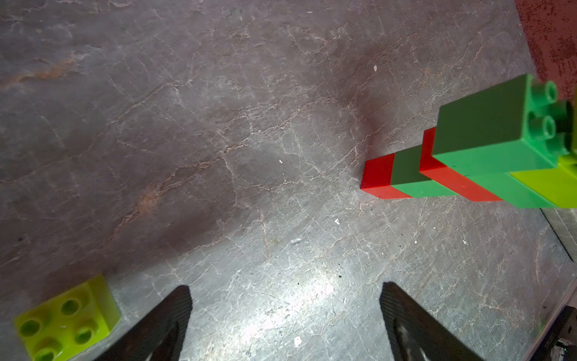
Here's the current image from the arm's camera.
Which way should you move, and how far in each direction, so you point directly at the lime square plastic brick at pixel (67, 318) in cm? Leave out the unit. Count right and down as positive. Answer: (-11.8, 2.4)
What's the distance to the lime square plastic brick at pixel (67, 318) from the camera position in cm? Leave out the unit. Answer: 10.9
